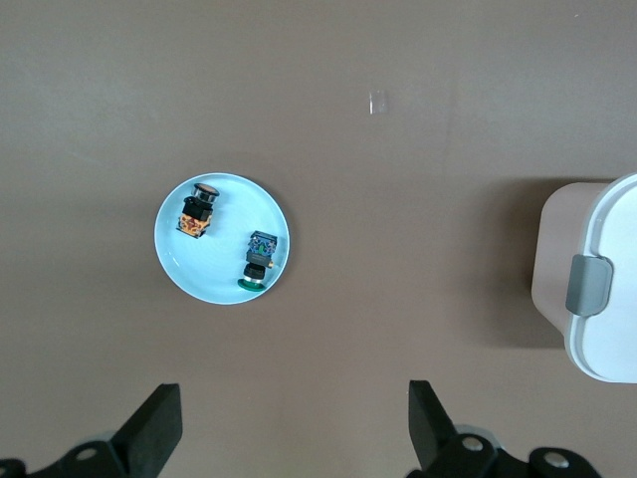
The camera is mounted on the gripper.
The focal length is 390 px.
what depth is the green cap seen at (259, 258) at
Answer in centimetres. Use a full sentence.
The distance from the camera to the green cap seen at (259, 258) is 51.8 cm.
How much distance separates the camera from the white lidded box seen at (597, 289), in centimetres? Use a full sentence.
Along the camera's viewing axis, the white lidded box seen at (597, 289) is 39.8 cm out.
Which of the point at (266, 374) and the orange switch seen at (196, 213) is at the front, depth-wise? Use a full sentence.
Of the point at (266, 374) and the orange switch seen at (196, 213), the lower depth value goes to the orange switch seen at (196, 213).
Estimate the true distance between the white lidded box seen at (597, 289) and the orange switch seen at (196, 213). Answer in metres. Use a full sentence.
The white lidded box seen at (597, 289) and the orange switch seen at (196, 213) sit about 0.474 m from each other.
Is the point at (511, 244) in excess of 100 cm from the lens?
No
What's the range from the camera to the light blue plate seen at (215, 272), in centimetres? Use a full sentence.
The depth of the light blue plate seen at (215, 272) is 55.5 cm.
